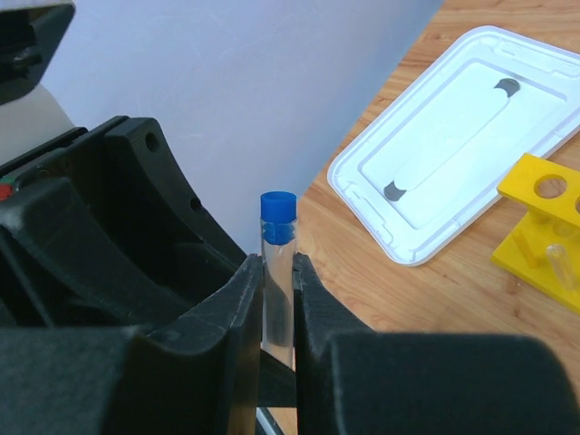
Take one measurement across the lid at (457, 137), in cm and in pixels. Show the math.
True size ≈ 29.9 cm
Edges: (360, 221), (561, 48)
Apparent size = √((561 - 360)² + (221 - 48)²) = 265 px
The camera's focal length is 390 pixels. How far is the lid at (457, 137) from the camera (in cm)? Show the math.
Depth = focal length × true size / apparent size = 390 × 29.9 / 265 = 44.0 cm
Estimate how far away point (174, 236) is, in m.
0.159
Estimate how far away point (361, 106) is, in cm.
65.6
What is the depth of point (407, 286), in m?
0.431
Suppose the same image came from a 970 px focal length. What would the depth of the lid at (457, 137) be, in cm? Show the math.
Depth = focal length × true size / apparent size = 970 × 29.9 / 265 = 109.4 cm
